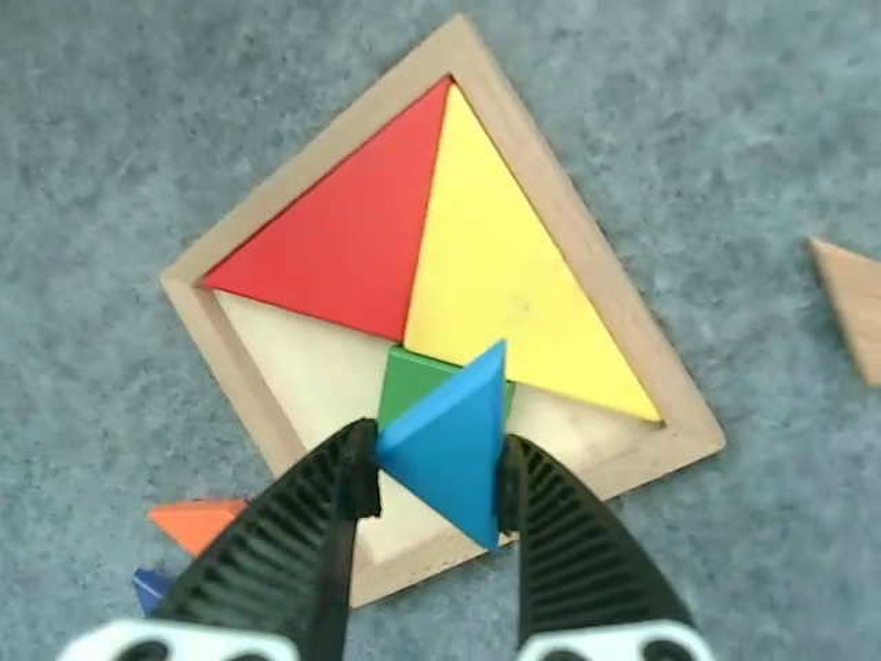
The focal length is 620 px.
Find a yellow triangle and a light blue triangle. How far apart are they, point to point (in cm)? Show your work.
Yellow triangle: pixel (510, 289), depth ≈ 15.4 cm
Light blue triangle: pixel (454, 441), depth ≈ 11.6 cm
Gap across the image ≈ 3.4 cm
Depth gap = 15.4 - 11.6 = 3.8 cm
Total distance = √(gap across the image² + depth gap²) = √(3.4² + 3.8²) = 5.1 cm
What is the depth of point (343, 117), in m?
0.163
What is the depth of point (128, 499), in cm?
22.9
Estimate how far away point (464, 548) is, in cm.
17.2
